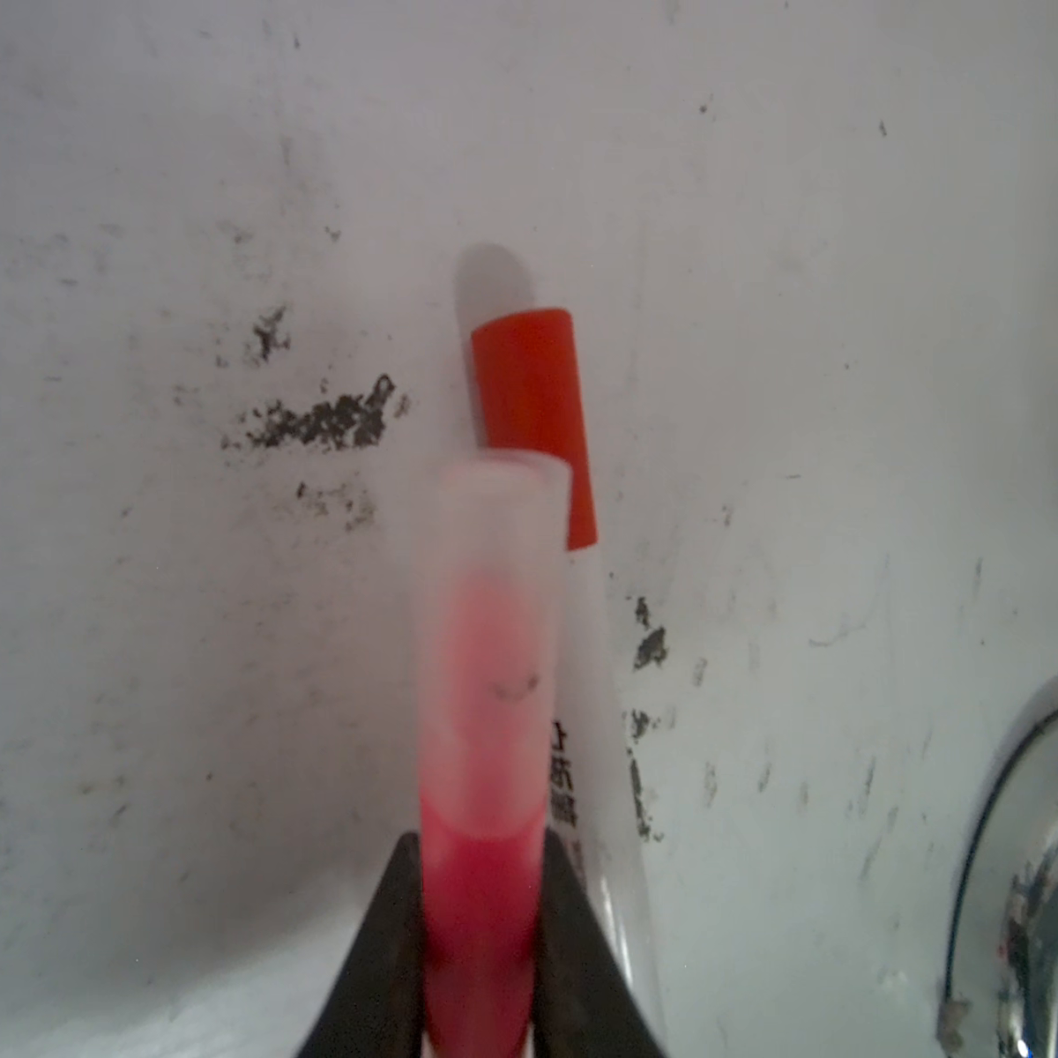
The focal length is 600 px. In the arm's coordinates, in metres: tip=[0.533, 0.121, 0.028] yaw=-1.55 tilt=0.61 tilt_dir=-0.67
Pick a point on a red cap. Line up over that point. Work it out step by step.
Red cap: pixel (532, 404)
Going straight down, the gripper lands at: (438, 815)
Error right in the picture ≈ 0.012 m
Error up in the picture ≈ 0.069 m
Picture right, in the arm's axes = (cos(yaw), sin(yaw)) = (cos(-1.55), sin(-1.55)) = (0.021, -1.000)
Picture up, in the arm's axes = (-sin(yaw), cos(yaw)) = (1.000, 0.021)
Move = error right × picture right + error up × picture up = 0.012 × (0.021, -1.000) + 0.069 × (1.000, 0.021) = (0.069, -0.011) m
New position = tip + move = (0.533, 0.121) + (0.069, -0.011) = (0.602, 0.110) m
Length of the move = √(0.069² + (-0.011)²) = 0.070 m
Lined up before the move (within 0.02 m)? 0.070 ≥ 0.02, so no
